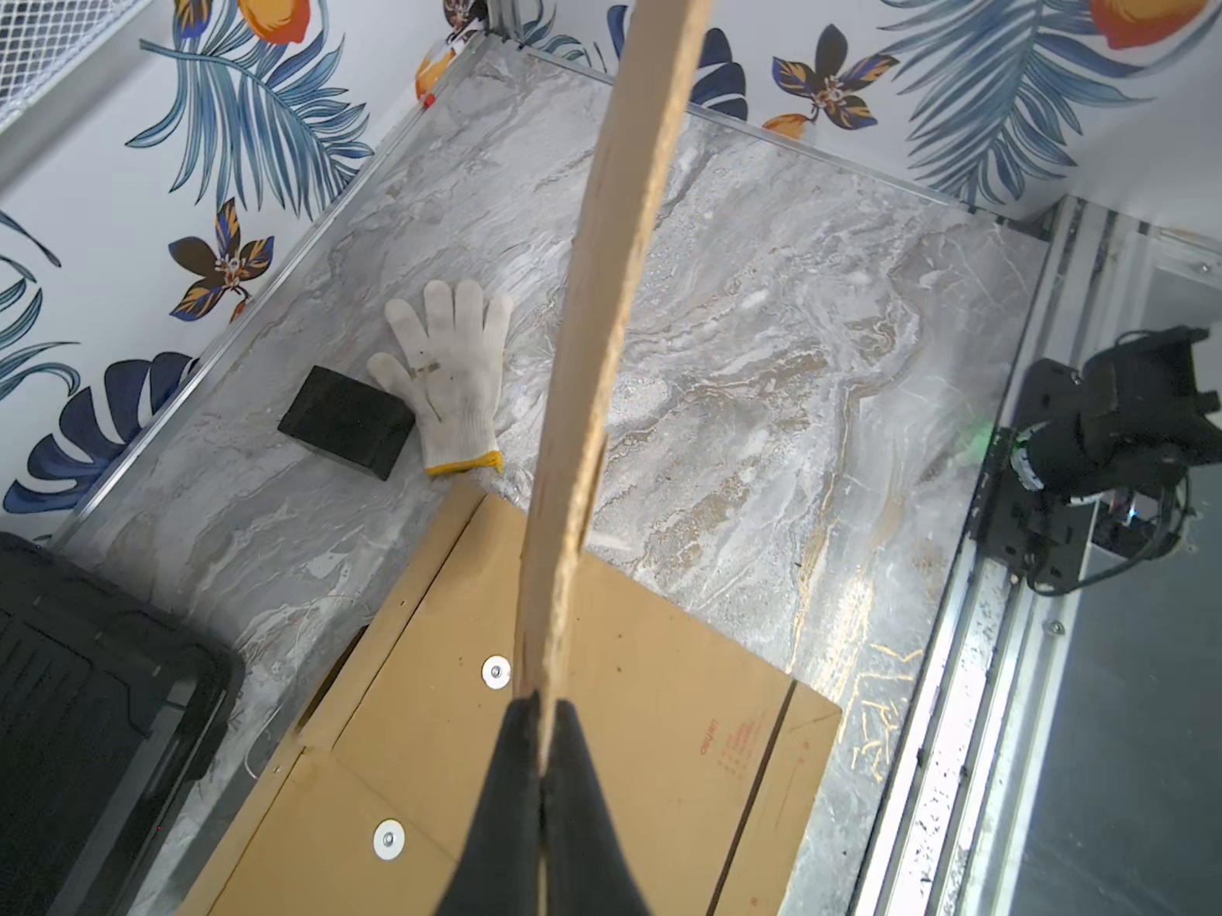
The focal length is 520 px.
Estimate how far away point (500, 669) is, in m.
0.438
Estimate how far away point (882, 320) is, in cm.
53.4
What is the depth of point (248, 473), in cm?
51.5
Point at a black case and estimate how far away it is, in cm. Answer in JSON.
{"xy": [15, 707], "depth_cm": 37.7}
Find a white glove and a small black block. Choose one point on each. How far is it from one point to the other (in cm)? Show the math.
White glove: at (449, 368), depth ≈ 53.6 cm
Small black block: at (351, 420), depth ≈ 48.5 cm
Difference in the image plane ≈ 9.8 cm
Depth difference = 53.6 - 48.5 = 5.1 cm
Straight-line distance = sqrt(difference in the image plane^2 + depth difference^2) = sqrt(9.8^2 + 5.1^2) = 11.0 cm
